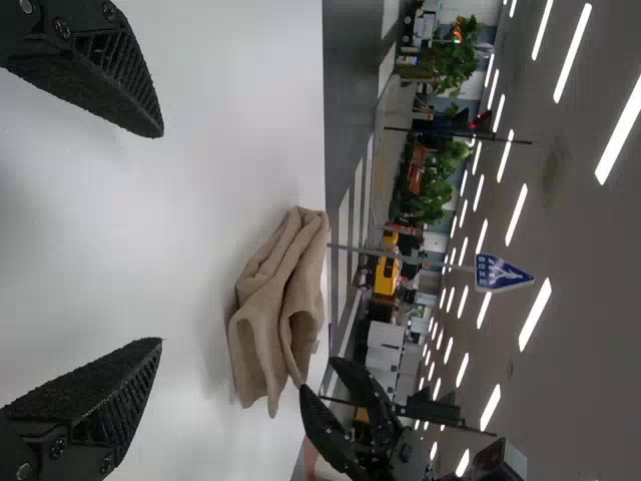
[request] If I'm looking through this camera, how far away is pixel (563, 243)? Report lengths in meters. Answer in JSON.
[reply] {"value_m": 4.71}
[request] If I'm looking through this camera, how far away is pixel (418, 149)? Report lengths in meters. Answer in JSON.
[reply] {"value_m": 11.10}
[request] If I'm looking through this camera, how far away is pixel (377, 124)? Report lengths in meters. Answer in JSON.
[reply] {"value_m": 6.70}
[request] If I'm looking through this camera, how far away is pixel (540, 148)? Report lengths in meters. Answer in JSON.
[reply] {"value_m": 6.13}
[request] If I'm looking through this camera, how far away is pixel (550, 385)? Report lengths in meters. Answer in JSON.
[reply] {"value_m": 4.42}
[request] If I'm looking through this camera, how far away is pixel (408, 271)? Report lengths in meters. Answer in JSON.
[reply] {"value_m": 9.55}
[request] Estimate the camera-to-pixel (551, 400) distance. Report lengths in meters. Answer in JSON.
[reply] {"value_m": 4.33}
